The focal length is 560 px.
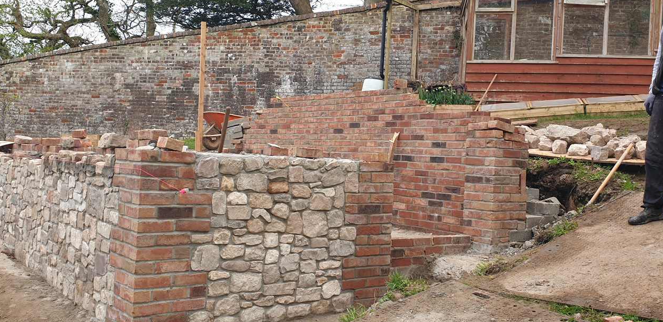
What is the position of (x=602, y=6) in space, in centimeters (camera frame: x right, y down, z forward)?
(515, -294, 1069)

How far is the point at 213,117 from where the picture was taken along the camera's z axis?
10.5 meters

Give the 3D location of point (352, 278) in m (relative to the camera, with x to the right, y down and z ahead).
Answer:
(0.18, 1.00, 4.81)

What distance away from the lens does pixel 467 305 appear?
12.8 ft

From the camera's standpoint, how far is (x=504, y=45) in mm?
11212

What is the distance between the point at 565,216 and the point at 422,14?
29.5ft

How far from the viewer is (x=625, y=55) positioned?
35.1 ft

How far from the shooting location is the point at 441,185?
19.1 ft

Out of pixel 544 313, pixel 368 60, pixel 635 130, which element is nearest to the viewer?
pixel 544 313

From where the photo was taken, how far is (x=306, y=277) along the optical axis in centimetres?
456

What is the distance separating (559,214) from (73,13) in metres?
19.7

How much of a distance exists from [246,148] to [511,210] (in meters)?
4.41

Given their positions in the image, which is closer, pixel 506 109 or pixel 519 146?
pixel 519 146

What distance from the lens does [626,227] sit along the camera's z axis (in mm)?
4856

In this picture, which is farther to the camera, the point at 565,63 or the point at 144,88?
the point at 144,88

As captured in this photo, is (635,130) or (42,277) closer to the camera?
(42,277)

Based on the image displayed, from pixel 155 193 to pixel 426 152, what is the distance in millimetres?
3090

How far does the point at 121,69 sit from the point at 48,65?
6.90ft

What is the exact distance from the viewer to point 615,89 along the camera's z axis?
10797 millimetres

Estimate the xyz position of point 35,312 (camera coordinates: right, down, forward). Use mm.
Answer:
(-2557, 1312, 4903)

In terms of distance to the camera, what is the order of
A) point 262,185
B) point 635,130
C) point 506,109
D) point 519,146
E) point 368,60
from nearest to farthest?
point 262,185, point 519,146, point 635,130, point 506,109, point 368,60

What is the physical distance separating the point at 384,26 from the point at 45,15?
13.3 metres

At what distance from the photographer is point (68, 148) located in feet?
19.6
